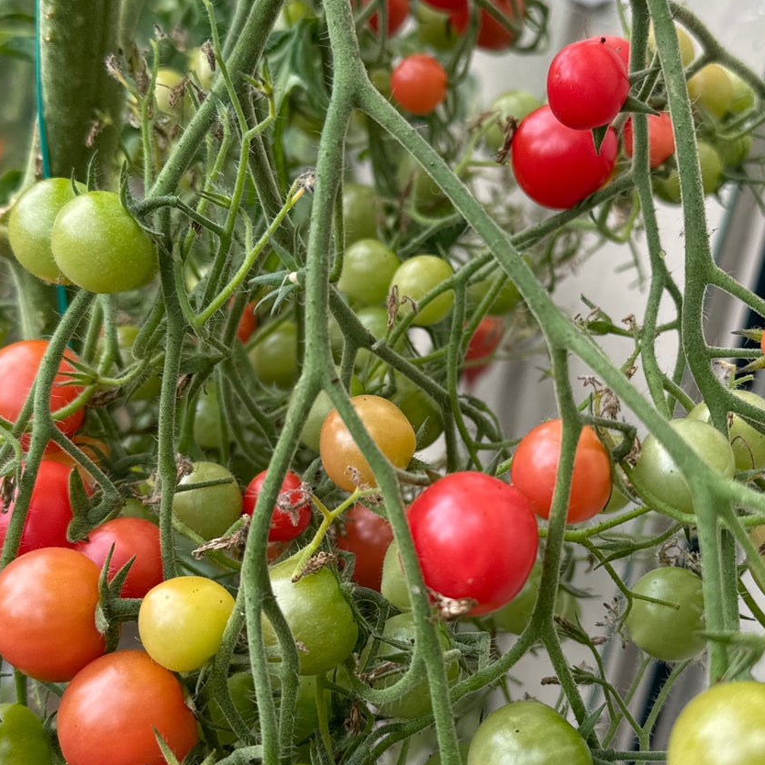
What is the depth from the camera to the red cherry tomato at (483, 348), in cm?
52.5
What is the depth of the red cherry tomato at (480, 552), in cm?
26.3
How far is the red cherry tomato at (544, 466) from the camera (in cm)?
30.2
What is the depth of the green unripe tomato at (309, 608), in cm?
31.3
